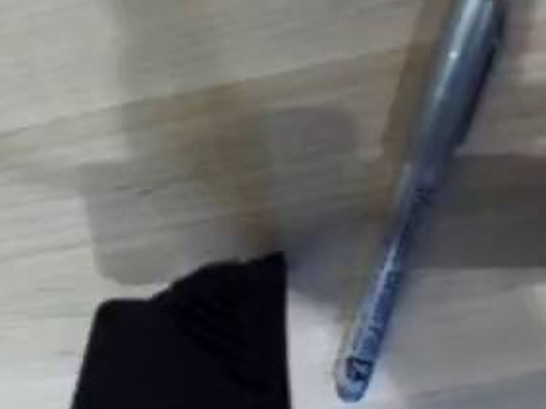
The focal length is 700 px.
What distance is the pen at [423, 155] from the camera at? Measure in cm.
17.6 cm

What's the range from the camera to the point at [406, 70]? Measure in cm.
17.0 cm

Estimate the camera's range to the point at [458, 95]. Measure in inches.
6.5 in

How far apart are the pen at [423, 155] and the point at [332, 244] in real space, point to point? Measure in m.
0.041 m

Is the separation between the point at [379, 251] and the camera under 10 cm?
no

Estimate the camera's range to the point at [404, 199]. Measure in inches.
7.4 in

